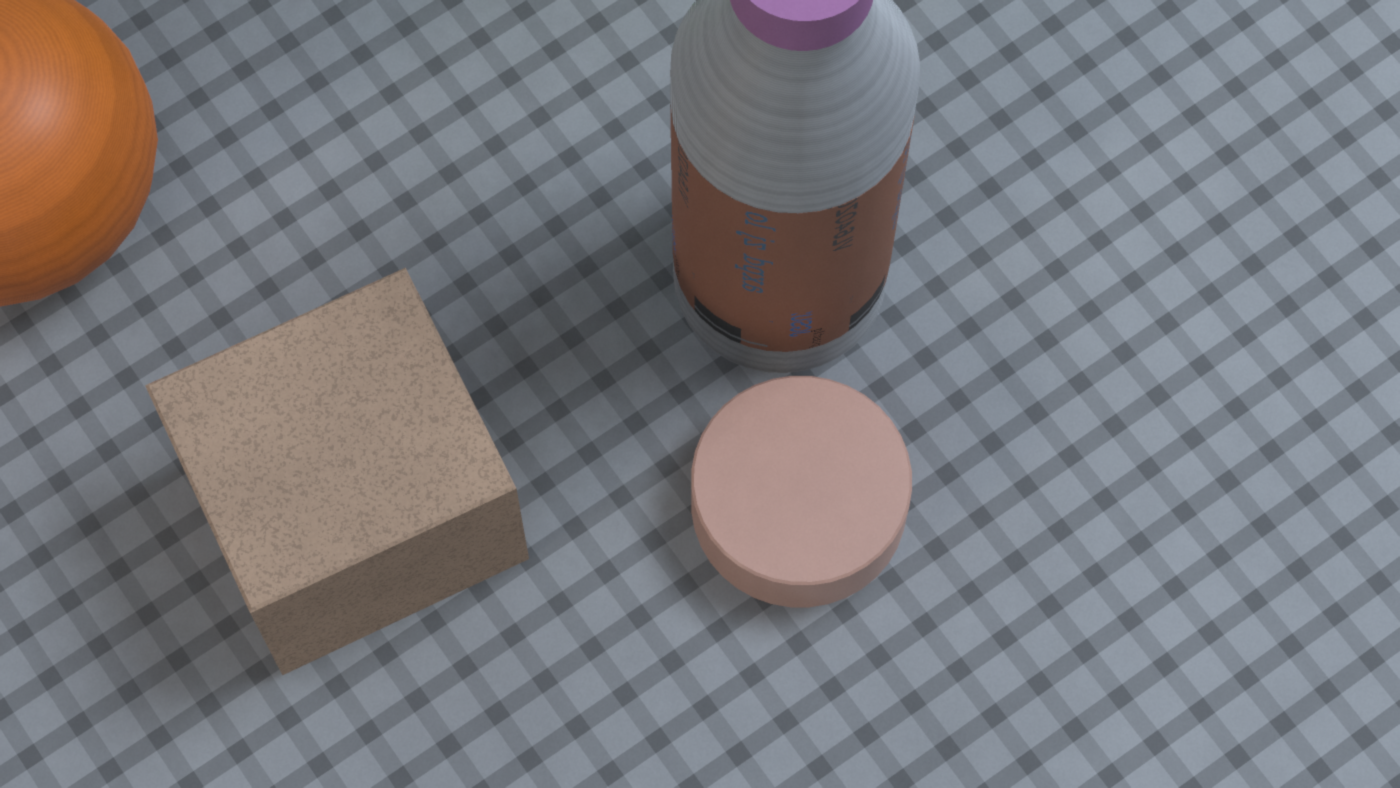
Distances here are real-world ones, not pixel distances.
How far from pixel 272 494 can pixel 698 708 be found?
117 mm

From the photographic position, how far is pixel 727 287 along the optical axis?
2.249ft

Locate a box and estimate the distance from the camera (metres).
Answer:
(343, 470), 0.660 metres

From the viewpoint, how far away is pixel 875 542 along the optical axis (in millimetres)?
692

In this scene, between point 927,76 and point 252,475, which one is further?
point 927,76

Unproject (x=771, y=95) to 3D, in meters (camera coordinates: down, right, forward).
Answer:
(-0.062, 0.015, 0.603)

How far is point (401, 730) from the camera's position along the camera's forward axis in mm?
697

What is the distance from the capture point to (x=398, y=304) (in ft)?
2.21

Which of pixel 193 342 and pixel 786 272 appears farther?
pixel 193 342

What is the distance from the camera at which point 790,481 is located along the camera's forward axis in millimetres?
697

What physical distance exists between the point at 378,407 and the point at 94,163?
0.09 meters

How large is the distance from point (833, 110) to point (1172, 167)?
6.66 inches

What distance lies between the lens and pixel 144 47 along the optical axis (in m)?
0.76

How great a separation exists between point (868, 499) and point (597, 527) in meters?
0.07

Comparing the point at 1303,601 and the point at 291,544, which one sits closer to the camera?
the point at 291,544

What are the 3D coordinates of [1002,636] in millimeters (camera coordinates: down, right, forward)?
(58, 73, 705)

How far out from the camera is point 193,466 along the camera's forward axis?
66.0cm

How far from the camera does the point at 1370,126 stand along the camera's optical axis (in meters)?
0.75
